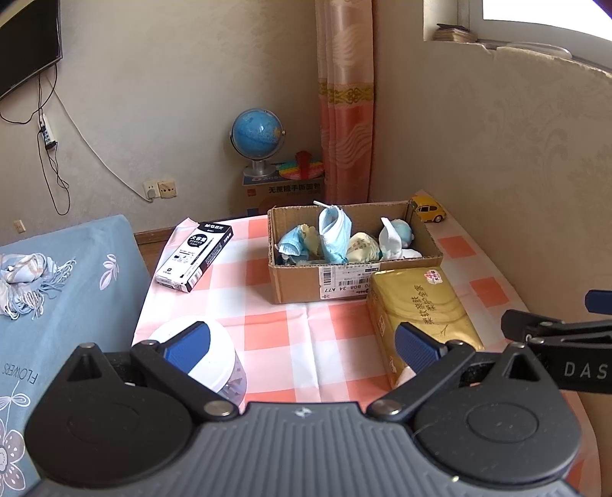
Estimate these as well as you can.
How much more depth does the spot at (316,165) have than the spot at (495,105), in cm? 82.7
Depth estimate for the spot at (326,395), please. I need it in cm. 27.6
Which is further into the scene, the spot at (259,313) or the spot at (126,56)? spot at (126,56)
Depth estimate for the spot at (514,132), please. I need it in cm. 31.9
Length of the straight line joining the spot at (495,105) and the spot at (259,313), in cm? 49.8
